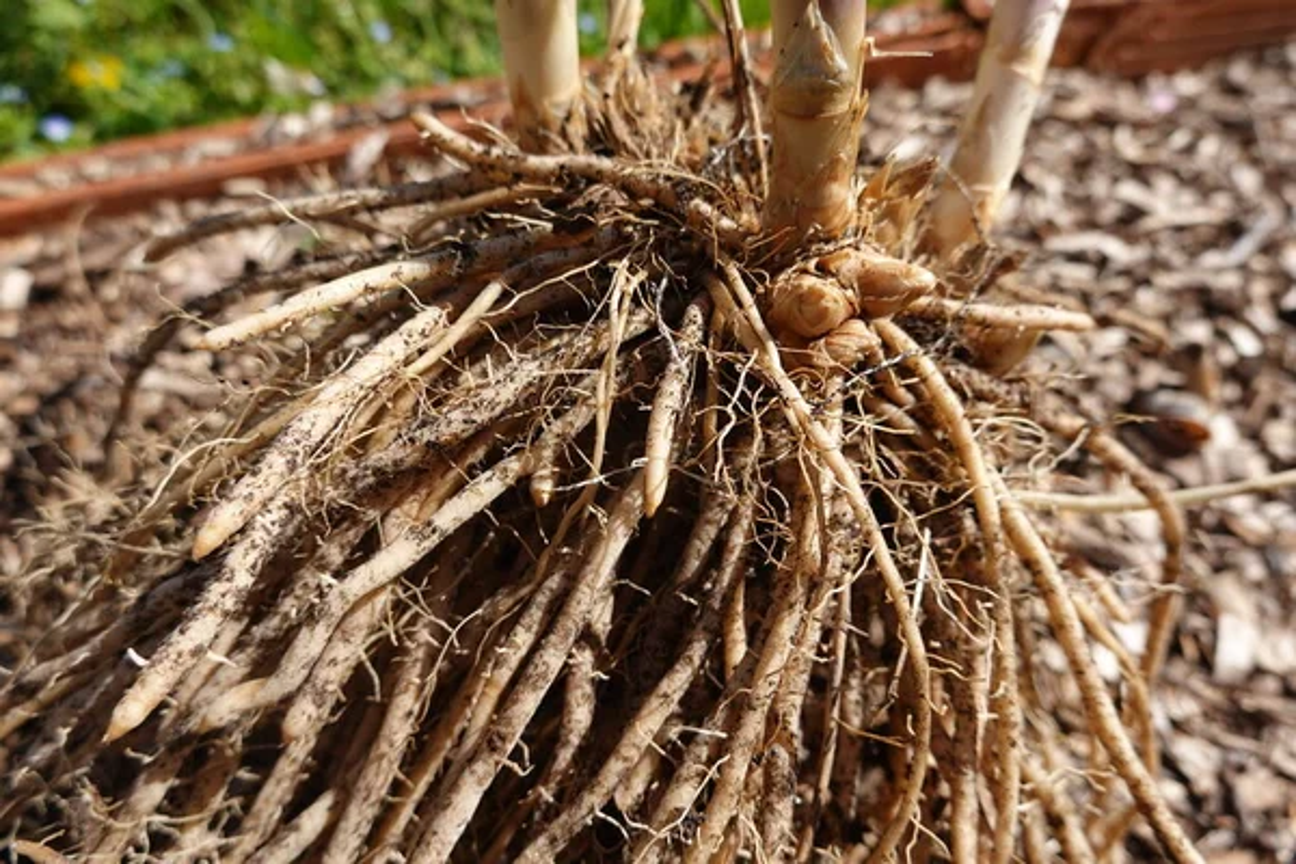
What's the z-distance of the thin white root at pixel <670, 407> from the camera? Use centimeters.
Close to 42.7 cm.
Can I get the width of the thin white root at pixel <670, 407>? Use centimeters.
Something like 0.7 cm.
